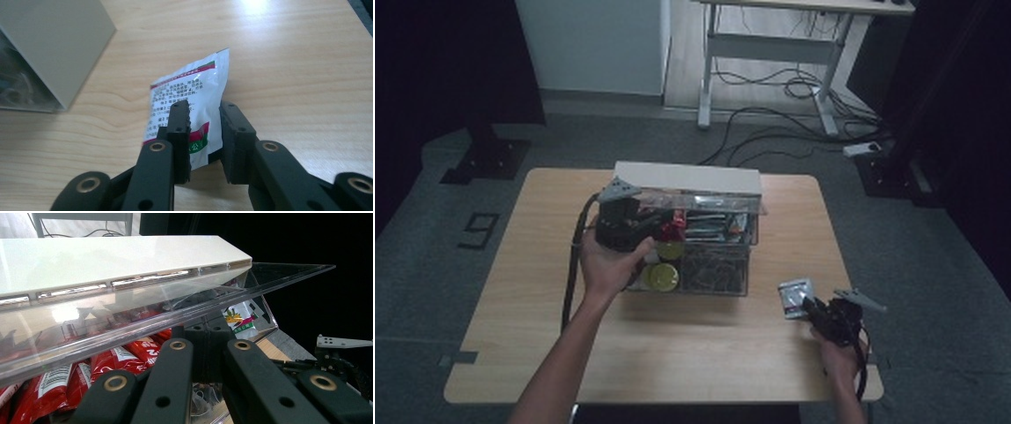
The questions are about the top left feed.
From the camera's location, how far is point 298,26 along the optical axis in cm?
17.1

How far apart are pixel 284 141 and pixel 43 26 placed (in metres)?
0.201

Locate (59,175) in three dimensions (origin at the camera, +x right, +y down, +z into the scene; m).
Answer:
(-0.094, 0.052, 0.141)

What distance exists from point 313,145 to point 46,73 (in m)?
0.203

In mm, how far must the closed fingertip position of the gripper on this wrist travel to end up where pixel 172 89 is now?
38

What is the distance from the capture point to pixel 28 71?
0.151 meters

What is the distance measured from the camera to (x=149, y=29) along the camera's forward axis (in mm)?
227

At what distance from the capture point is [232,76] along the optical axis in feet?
0.511

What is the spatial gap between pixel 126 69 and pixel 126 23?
0.303 ft

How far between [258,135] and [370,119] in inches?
2.59

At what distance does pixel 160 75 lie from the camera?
0.176m

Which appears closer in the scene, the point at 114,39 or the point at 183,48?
the point at 183,48

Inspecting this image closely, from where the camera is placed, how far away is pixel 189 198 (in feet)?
0.369

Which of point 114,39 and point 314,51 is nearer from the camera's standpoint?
point 314,51

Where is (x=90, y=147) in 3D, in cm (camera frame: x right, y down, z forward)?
(-7.5, 3.4, 14.9)

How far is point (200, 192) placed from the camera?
113 millimetres

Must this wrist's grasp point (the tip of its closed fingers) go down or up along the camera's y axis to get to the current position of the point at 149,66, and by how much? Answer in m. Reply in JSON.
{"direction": "up", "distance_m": 0.045}

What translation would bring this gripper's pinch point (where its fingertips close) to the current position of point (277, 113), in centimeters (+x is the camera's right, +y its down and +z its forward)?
(5.3, -0.1, 1.8)

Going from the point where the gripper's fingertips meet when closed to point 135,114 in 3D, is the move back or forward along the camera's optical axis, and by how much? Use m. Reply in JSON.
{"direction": "forward", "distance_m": 0.045}

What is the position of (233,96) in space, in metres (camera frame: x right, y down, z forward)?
(0.036, -0.007, 0.145)

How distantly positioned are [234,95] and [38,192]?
160mm

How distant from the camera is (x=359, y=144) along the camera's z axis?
10.8cm

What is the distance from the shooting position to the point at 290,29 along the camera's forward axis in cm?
17.1

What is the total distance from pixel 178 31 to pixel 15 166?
0.192 meters

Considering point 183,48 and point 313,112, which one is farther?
point 183,48

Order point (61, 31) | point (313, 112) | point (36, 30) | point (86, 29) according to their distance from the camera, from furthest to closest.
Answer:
point (86, 29) → point (61, 31) → point (36, 30) → point (313, 112)

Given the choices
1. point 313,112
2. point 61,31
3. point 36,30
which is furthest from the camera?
point 61,31
